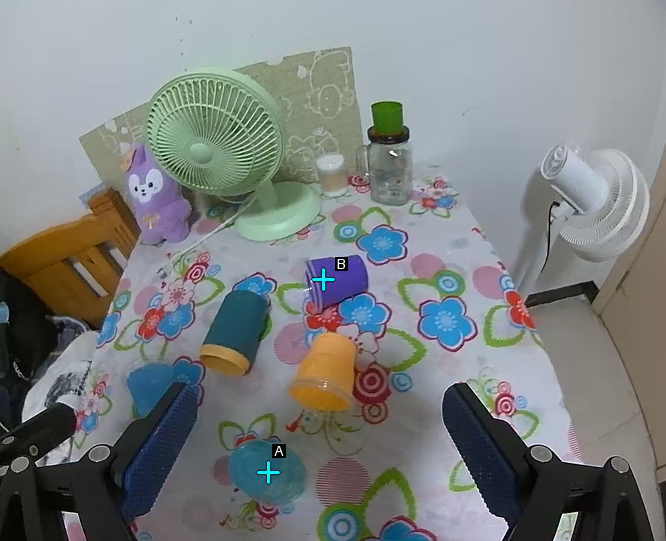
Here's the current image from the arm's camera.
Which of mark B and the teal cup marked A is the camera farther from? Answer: mark B
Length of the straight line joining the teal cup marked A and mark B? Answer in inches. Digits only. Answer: 9.4
